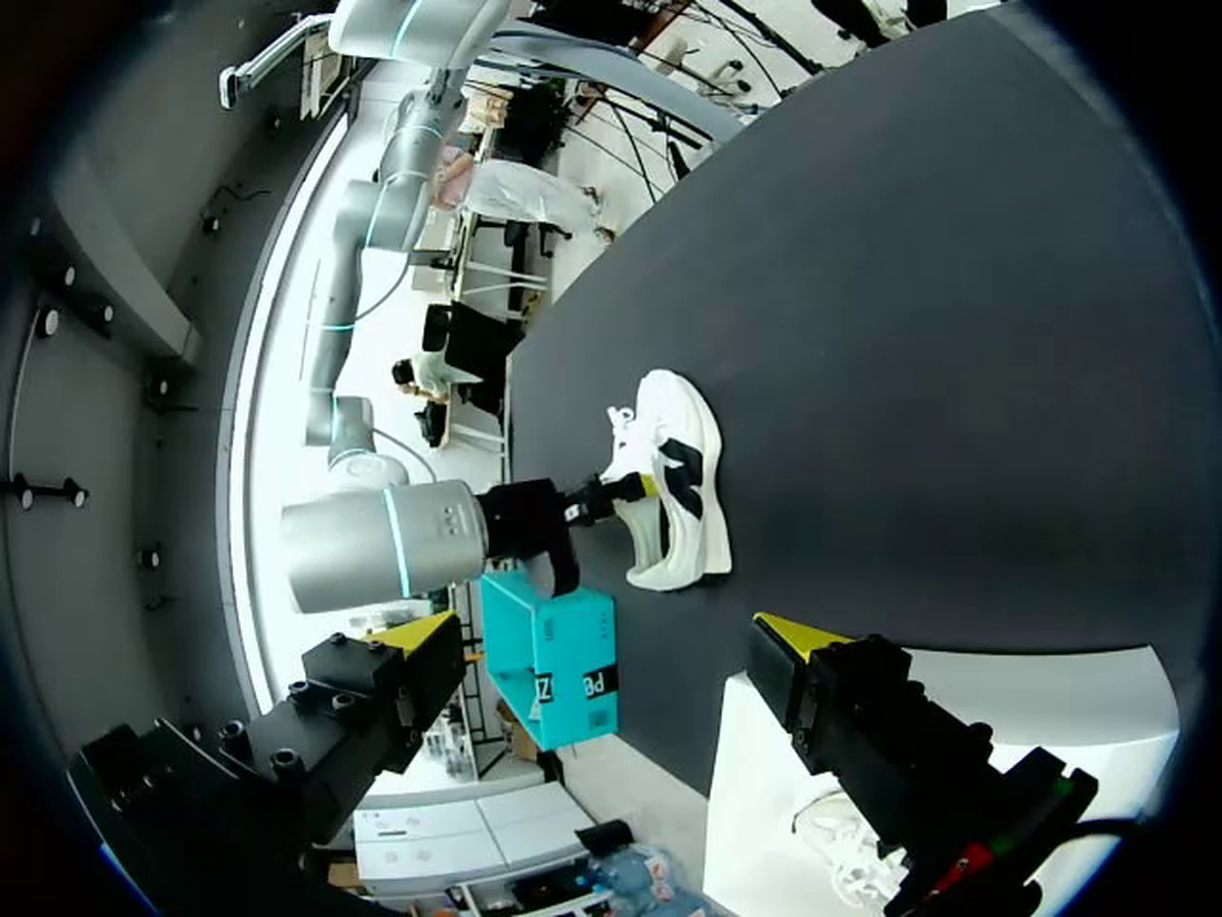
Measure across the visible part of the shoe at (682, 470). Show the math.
Physical size ≈ 24.9 cm
Edge pixels: (679, 586), (686, 380)
Size in pixels = √((686 - 679)² + (586 - 380)²) = 206 px
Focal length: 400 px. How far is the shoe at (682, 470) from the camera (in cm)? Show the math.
Depth = focal length · physical size / size in pixels = 400 · 24.9 / 206 = 48.3 cm
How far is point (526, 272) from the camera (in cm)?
369.5
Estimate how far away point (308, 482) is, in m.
2.70
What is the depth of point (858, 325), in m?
0.32
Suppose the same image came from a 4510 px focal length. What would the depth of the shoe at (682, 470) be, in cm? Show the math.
Depth = focal length · physical size / size in pixels = 4510 · 24.9 / 206 = 545.1 cm
